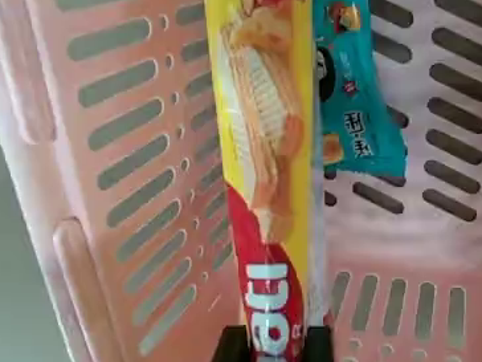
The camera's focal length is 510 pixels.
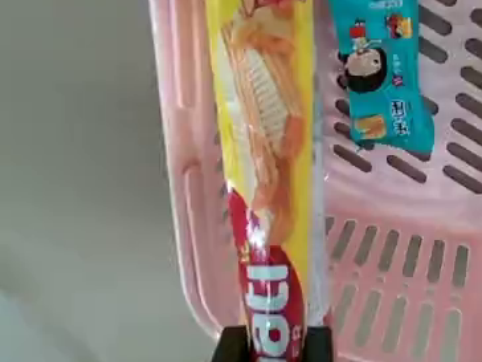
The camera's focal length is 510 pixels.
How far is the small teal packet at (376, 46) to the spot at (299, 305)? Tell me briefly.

Around 8.6 in.

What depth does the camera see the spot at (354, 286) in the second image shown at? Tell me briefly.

Around 13.0 in.

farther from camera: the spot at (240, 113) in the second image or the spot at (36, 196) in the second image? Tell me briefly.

It would be the spot at (36, 196) in the second image.

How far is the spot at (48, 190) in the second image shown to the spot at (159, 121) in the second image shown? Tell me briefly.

Roughly 6.8 in in a straight line.

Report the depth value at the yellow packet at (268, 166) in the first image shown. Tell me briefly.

The depth is 4.5 in.

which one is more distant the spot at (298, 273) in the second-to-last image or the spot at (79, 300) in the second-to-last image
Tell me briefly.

The spot at (79, 300) in the second-to-last image is farther.

